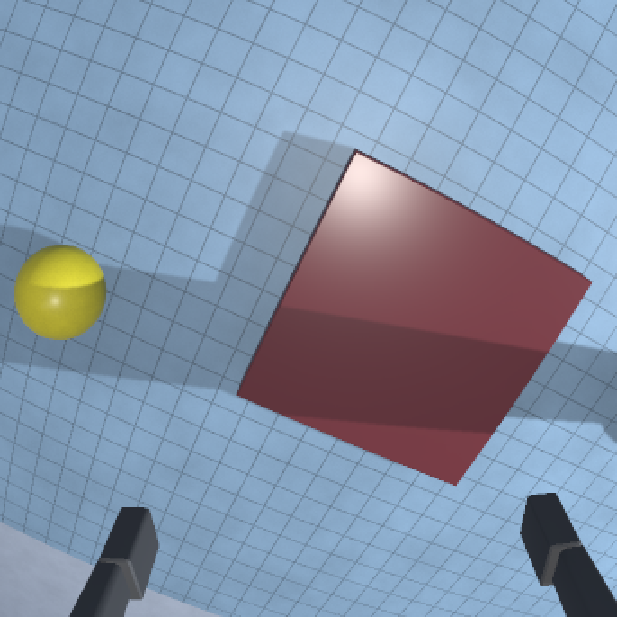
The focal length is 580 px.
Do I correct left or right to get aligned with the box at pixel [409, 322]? right
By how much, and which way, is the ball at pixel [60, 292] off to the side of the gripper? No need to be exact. 15 cm to the left
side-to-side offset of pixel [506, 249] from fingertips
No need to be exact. 10 cm to the right
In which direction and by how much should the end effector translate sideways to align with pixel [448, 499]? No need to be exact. 9 cm to the right
